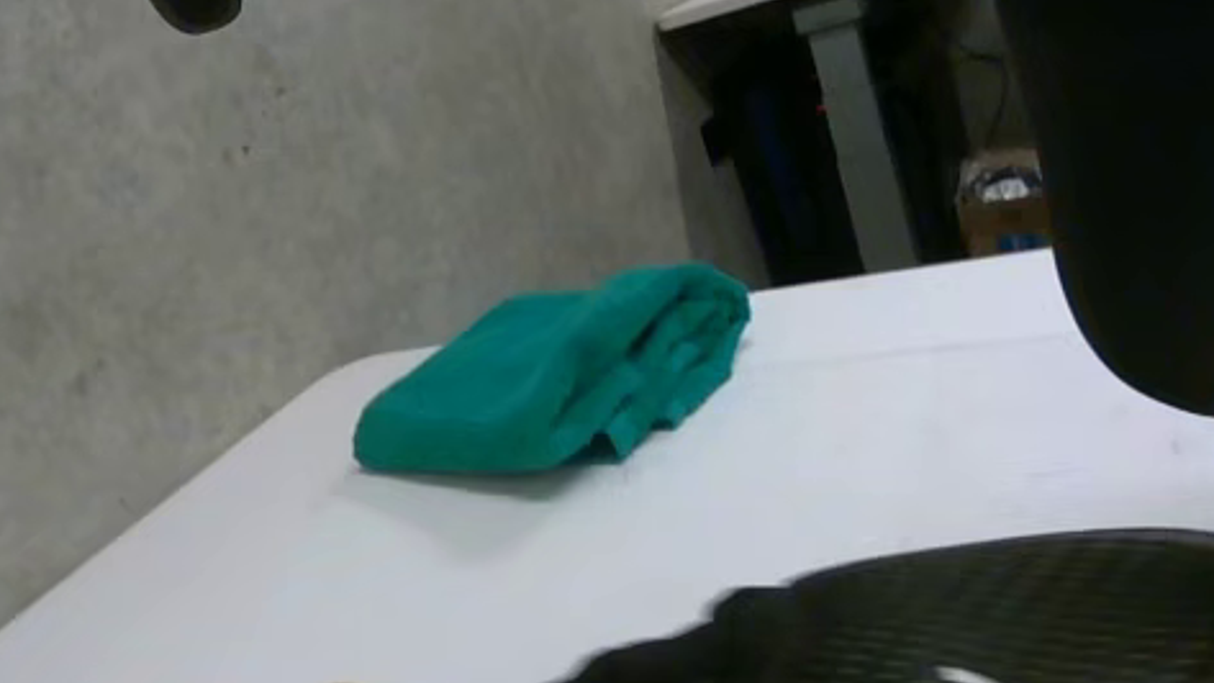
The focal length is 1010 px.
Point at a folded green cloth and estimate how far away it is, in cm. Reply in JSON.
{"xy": [568, 378], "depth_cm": 53.5}
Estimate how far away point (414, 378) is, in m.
0.659
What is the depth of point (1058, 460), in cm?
42.9
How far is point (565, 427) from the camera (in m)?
0.528
